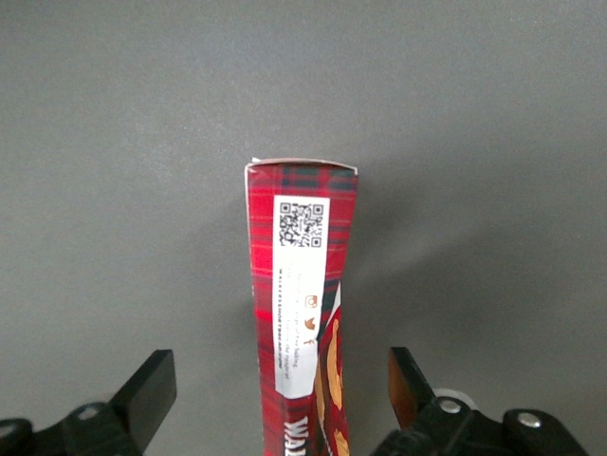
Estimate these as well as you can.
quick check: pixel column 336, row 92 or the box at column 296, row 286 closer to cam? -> The box at column 296, row 286.
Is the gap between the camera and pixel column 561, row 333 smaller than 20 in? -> Yes.
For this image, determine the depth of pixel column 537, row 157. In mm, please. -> Approximately 218 mm.
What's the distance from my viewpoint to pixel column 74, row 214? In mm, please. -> Approximately 230 mm.
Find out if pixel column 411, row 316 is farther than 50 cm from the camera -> No.
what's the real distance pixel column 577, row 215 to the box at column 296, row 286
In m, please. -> Approximately 0.199 m.
